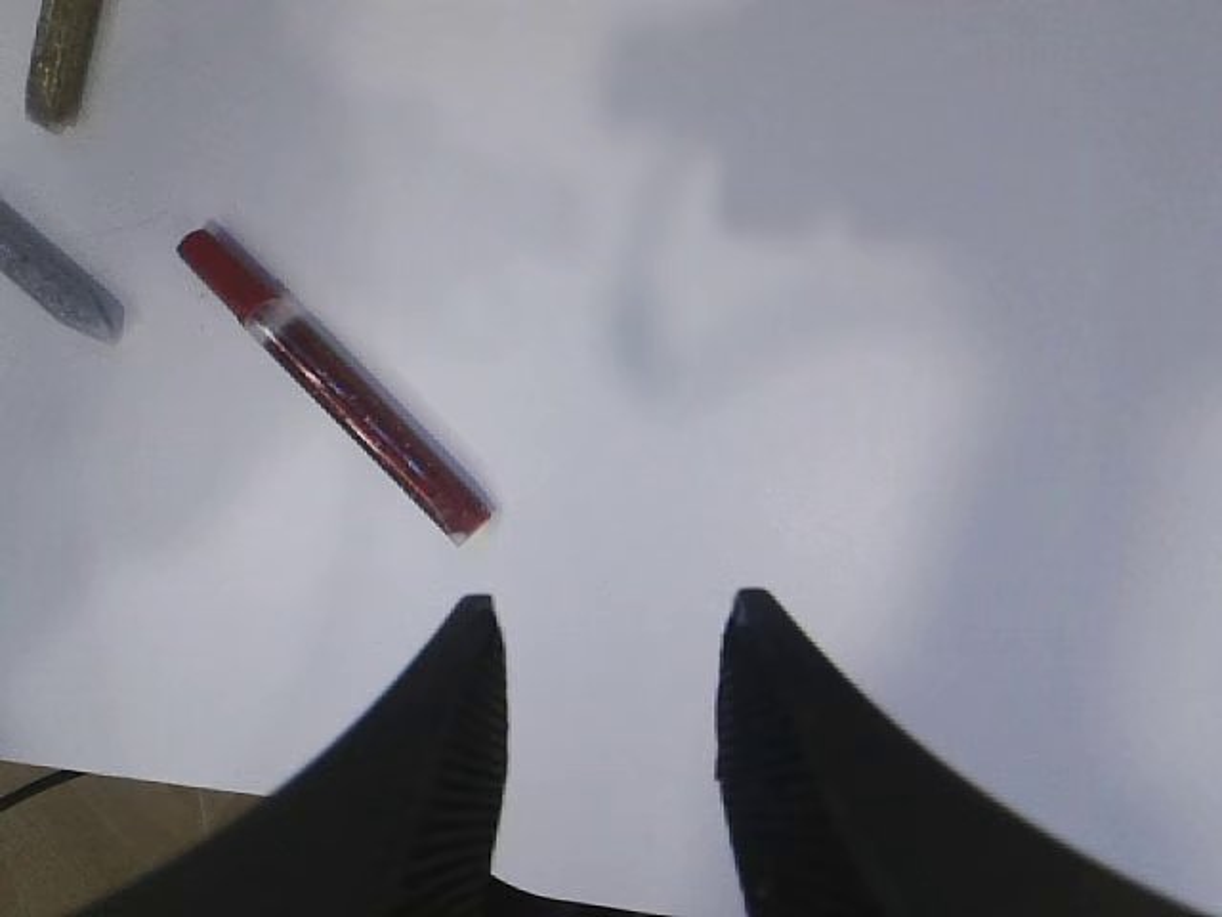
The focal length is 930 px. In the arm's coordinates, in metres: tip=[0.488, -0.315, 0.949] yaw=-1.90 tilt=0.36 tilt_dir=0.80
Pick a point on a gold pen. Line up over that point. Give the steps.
Gold pen: pixel (63, 60)
Spot straight below the gripper: (771, 370)
Error right in the image ≈ -0.229 m
Error up in the image ≈ 0.087 m
Image right, in the arm's axes = (cos(yaw), sin(yaw)) = (cos(-1.90), sin(-1.90)) = (-0.323, -0.946)
Image up, in the arm's axes = (-sin(yaw), cos(yaw)) = (0.946, -0.323)
Move = error right · image right + error up · image up = -0.229 · (-0.323, -0.946) + 0.087 · (0.946, -0.323) = (0.156, 0.189) m
Target = tip + move = (0.488, -0.315) + (0.156, 0.189) = (0.644, -0.126) m
Distance to move = √(0.156² + 0.189²) = 0.245 m
Lined up before the move (within 0.02 m)? 0.245 ≥ 0.02, so no
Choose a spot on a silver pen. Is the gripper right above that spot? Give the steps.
Silver pen: pixel (60, 277)
Spot straight below the gripper: (771, 370)
Error right in the image ≈ -0.243 m
Error up in the image ≈ 0.016 m
Image right, in the arm's axes = (cos(yaw), sin(yaw)) = (cos(-1.90), sin(-1.90)) = (-0.323, -0.946)
Image up, in the arm's axes = (-sin(yaw), cos(yaw)) = (0.946, -0.323)
Move = error right · image right + error up · image up = -0.243 · (-0.323, -0.946) + 0.016 · (0.946, -0.323) = (0.094, 0.225) m
Target = tip + move = (0.488, -0.315) + (0.094, 0.225) = (0.582, -0.090) m
Distance to move = √(0.094² + 0.225²) = 0.244 m
Lined up (within 0.02 m)? 0.244 ≥ 0.02, so no
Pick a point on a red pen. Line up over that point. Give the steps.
Red pen: pixel (335, 381)
Spot straight below the gripper: (771, 370)
Error right in the image ≈ -0.136 m
Error up in the image ≈ -0.011 m
Image right, in the arm's axes = (cos(yaw), sin(yaw)) = (cos(-1.90), sin(-1.90)) = (-0.323, -0.946)
Image up, in the arm's axes = (-sin(yaw), cos(yaw)) = (0.946, -0.323)
Move = error right · image right + error up · image up = -0.136 · (-0.323, -0.946) + (-0.011) · (0.946, -0.323) = (0.034, 0.132) m
Target = tip + move = (0.488, -0.315) + (0.034, 0.132) = (0.522, -0.183) m
Distance to move = √(0.034² + 0.132²) = 0.136 m
Lined up before the move (within 0.02 m)? 0.136 ≥ 0.02, so no
